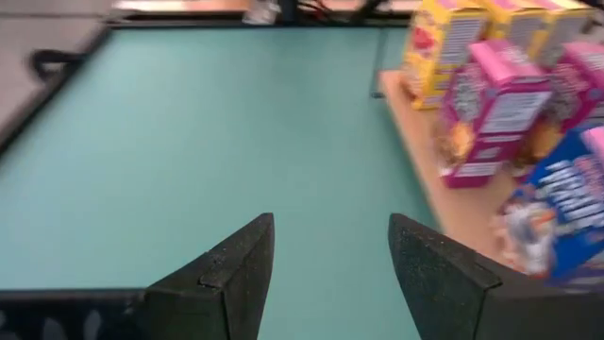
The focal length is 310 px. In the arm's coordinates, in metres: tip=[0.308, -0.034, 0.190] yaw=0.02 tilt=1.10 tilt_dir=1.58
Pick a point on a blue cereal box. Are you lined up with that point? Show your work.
Blue cereal box: pixel (550, 216)
Spot straight below the gripper: below the picture
Gap right in the picture ≈ 0.157 m
Gap up in the picture ≈ 0.058 m
Picture right, in the arm's axes = (cos(yaw), sin(yaw)) = (cos(0.02), sin(0.02)) = (1.000, 0.020)
Picture up, in the arm's axes = (-sin(yaw), cos(yaw)) = (-0.020, 1.000)
Move = gap right * picture right + gap up * picture up = 0.157 * (1.000, 0.020) + 0.058 * (-0.020, 1.000) = (0.156, 0.061) m
Target = tip + move = (0.308, -0.034) + (0.156, 0.061) = (0.464, 0.027) m
Distance to move = sqrt(0.156^2 + 0.061^2) = 0.168 m
Lined up (within 0.02 m)? 0.168 >= 0.02, so no
